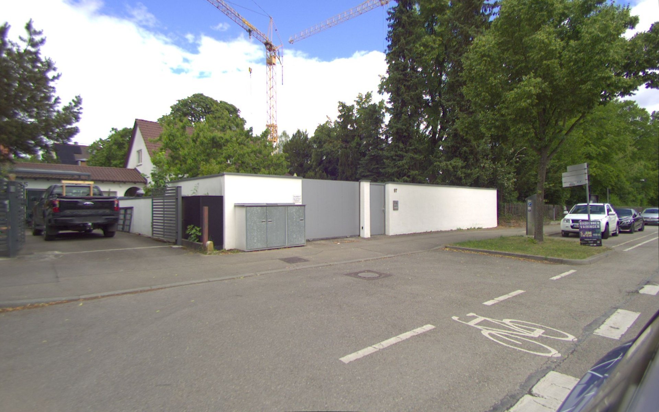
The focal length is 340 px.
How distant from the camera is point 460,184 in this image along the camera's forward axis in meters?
18.2

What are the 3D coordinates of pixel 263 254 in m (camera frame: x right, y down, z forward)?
(-1.63, 1.33, 9.02)

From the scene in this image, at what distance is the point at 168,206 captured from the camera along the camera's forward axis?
10981 mm

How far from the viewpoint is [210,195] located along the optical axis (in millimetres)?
9591

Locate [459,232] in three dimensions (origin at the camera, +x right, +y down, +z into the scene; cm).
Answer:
(621, 134, 1577)

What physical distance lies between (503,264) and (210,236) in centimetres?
774

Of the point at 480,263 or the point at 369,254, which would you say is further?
the point at 369,254

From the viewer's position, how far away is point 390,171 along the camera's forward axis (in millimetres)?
22286

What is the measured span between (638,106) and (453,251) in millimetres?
54806

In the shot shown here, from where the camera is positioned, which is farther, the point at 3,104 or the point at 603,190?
the point at 603,190

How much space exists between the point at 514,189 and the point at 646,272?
50.3ft

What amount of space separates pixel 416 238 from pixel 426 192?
3813 mm

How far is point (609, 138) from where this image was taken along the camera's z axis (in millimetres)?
29542

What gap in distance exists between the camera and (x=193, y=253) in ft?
28.1

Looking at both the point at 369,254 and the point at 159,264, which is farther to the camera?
the point at 369,254

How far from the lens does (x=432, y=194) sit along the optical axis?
16.5m

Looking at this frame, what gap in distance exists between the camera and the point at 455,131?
20.1 meters

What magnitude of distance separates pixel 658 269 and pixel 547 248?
248cm

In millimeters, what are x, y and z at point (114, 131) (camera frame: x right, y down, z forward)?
(-21916, -7046, 35467)

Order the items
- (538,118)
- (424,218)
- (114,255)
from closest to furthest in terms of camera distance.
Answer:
(114,255) → (538,118) → (424,218)

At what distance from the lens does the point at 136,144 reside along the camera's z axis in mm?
28502

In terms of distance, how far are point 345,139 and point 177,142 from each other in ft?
57.4

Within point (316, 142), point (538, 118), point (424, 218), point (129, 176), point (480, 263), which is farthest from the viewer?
point (316, 142)
